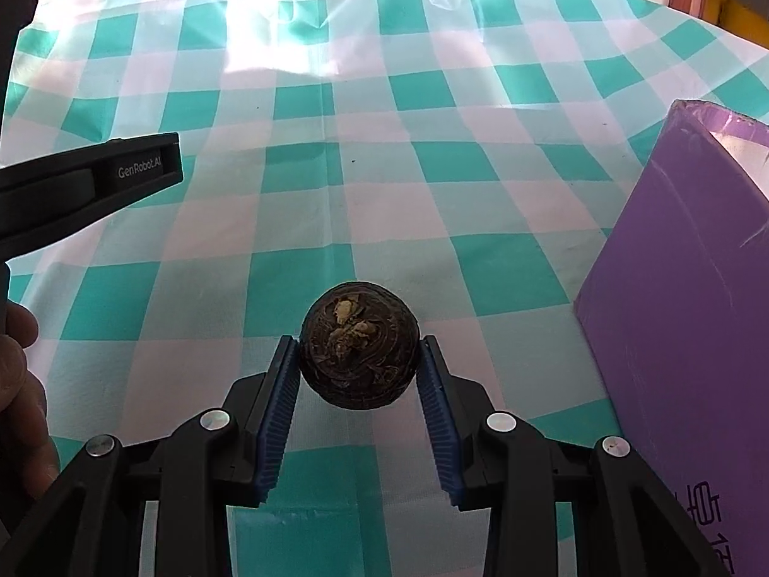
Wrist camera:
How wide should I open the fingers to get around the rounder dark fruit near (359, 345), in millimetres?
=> 35 mm.
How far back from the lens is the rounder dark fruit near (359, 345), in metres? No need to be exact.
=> 0.11 m.
